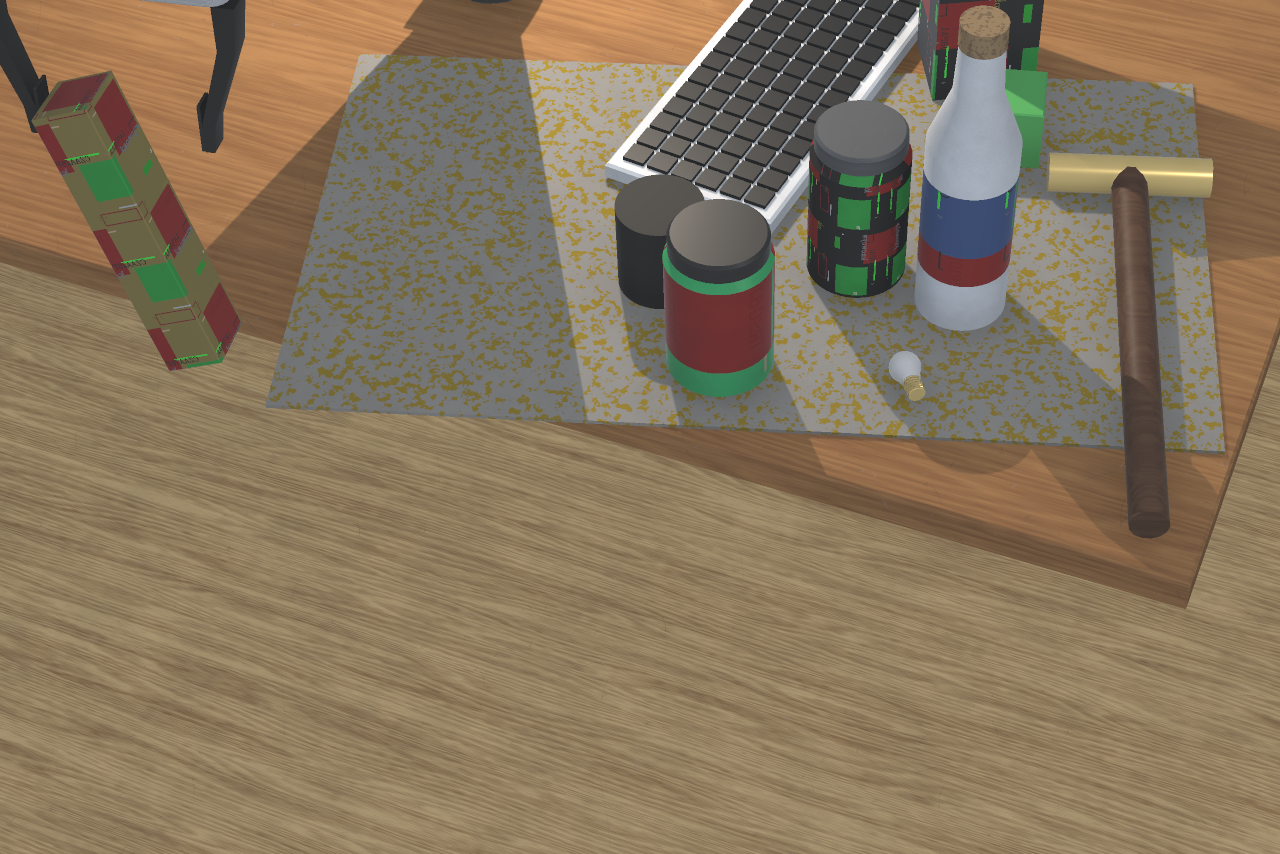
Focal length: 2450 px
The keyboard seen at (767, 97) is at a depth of 1.75 m.
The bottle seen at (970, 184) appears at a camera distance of 1.51 m.
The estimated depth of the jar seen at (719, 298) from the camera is 1.50 m.
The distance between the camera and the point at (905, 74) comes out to 1.78 m.
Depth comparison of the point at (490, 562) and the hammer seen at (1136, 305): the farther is the point at (490, 562).
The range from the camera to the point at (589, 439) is 2.44 m.
